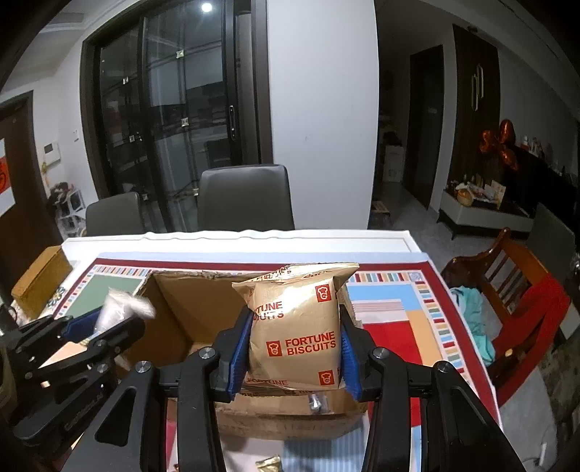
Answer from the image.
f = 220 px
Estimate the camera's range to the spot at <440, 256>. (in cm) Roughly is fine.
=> About 164 cm.
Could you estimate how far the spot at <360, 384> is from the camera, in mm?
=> About 62 mm.
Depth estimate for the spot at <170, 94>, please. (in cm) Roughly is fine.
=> About 103 cm.
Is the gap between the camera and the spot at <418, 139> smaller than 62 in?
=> Nope.
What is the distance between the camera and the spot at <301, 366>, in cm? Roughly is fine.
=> About 8 cm.
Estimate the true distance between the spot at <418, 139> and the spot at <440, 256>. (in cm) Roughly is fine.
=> About 182 cm.
